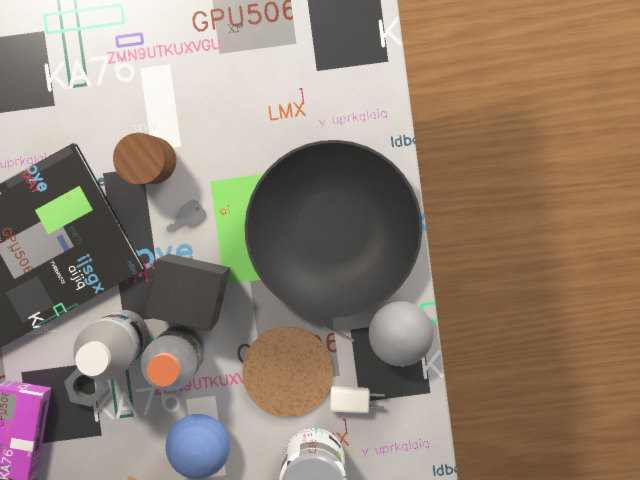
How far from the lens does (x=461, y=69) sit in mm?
1797

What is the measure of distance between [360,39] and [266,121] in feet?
0.428

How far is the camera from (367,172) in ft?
3.748

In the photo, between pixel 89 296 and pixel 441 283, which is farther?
pixel 441 283

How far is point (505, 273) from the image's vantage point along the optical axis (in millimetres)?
1814

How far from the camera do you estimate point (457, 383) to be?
71.81 inches

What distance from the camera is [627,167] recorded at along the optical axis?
1.805 meters

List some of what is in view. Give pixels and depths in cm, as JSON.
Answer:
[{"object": "box", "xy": [187, 291], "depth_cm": 108.1}, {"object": "nut", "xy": [80, 395], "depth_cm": 115.8}]

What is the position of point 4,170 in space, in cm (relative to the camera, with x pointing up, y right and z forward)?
(7.3, -33.3, 116.0)

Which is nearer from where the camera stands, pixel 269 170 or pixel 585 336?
pixel 269 170

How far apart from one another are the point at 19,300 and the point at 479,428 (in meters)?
0.927

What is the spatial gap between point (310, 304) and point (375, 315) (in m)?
0.068

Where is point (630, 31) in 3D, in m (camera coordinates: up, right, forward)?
(0.340, 0.506, 1.793)

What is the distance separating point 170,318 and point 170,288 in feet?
0.097

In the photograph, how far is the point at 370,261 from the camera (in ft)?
3.796

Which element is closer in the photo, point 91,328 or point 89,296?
point 91,328

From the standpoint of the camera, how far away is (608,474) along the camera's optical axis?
1.831 metres

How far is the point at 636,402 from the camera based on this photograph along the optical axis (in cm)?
182.5
